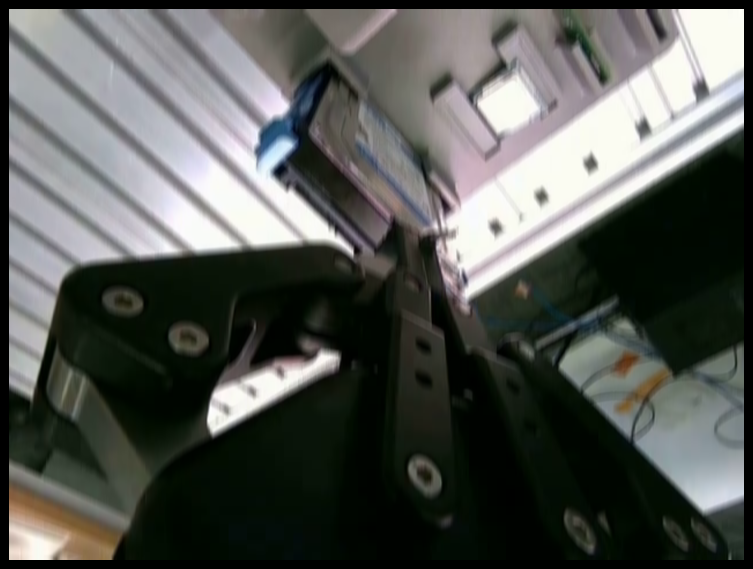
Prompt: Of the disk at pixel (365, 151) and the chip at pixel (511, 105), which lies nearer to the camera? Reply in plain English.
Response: Should be the disk.

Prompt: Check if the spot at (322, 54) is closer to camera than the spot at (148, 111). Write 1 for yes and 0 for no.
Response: 1

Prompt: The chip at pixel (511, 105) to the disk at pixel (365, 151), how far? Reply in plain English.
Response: Best guess: 136 millimetres.

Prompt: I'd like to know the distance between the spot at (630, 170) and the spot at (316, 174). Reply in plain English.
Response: Close to 264 millimetres.

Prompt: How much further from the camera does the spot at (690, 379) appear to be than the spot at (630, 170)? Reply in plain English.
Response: Around 1089 millimetres, I think.

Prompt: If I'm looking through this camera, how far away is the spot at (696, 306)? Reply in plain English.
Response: The spot at (696, 306) sits about 957 millimetres away.

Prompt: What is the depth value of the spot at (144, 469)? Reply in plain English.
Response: Around 64 millimetres.

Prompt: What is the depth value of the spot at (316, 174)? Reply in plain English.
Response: 168 millimetres.

